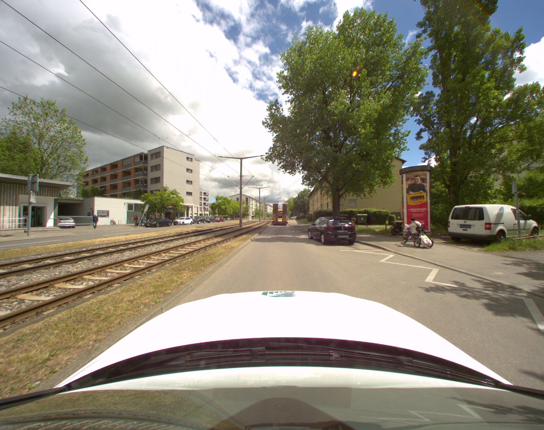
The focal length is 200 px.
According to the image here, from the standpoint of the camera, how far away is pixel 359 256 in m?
7.46

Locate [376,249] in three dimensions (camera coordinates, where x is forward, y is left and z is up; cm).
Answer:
(878, -435, -154)

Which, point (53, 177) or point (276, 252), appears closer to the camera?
point (276, 252)

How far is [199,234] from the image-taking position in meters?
17.7

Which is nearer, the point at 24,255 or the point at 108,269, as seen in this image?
the point at 108,269

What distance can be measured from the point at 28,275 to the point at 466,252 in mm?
14573

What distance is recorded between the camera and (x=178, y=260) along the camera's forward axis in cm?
755

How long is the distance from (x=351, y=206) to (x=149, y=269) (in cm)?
3200

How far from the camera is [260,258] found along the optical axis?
7.18 metres

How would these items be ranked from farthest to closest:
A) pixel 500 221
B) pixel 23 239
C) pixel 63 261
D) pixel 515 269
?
1. pixel 23 239
2. pixel 500 221
3. pixel 63 261
4. pixel 515 269

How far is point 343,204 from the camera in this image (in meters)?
33.7

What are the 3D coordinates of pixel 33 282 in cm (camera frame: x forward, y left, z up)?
(513, 610, -170)

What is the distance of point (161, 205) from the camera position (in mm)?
34779

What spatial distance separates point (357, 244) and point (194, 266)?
803cm

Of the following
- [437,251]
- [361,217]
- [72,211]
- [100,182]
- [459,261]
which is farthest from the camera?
[100,182]

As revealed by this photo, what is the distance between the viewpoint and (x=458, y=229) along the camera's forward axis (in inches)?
380

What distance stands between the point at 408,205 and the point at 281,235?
8510mm

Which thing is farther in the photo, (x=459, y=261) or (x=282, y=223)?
(x=282, y=223)

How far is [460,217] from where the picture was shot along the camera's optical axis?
10491 millimetres

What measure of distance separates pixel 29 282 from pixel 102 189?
67.6 m

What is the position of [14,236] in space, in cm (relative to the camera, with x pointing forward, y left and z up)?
(1656, 2125, -181)

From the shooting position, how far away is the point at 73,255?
8.79m

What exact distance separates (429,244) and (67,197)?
45.5 metres
